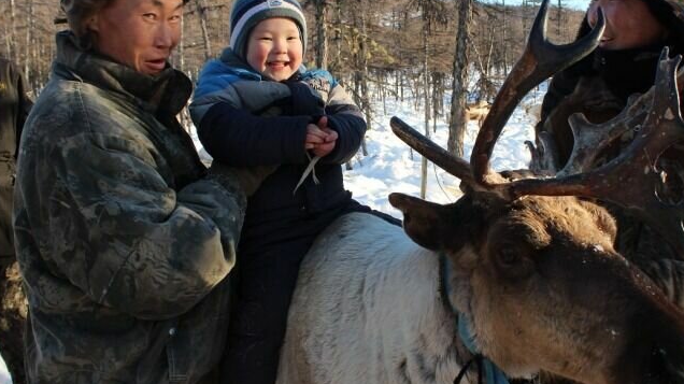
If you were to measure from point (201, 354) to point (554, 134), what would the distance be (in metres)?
1.73

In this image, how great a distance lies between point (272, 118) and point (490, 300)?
3.54 ft

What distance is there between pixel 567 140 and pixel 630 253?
56 centimetres

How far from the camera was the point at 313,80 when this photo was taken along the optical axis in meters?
3.01

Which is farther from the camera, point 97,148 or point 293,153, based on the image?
point 293,153

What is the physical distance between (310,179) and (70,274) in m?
1.06

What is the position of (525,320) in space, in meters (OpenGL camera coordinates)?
(0.62, -0.43, -2.14)

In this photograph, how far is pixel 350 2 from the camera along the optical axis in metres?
21.4

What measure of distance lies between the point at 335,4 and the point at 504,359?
20.0m

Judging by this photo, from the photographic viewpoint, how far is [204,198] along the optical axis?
2281mm

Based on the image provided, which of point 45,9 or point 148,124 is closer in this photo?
point 148,124

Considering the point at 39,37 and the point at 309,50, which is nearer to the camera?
the point at 309,50

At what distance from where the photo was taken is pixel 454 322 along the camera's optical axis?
235 centimetres

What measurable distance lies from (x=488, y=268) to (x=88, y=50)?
1591mm

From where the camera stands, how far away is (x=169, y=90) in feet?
8.15

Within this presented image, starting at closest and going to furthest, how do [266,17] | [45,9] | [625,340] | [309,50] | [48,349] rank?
[625,340]
[48,349]
[266,17]
[309,50]
[45,9]

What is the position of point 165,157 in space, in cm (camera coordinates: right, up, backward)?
(-63, 12, -239)

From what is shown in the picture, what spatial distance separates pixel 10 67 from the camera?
458cm

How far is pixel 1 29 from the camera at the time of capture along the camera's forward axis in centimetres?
3767

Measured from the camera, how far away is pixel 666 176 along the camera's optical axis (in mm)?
2385

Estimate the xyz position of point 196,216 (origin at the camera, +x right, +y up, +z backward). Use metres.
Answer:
(-0.46, -0.08, -2.13)

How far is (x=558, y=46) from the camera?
6.96 feet

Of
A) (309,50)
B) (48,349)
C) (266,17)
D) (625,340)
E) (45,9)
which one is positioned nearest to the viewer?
(625,340)
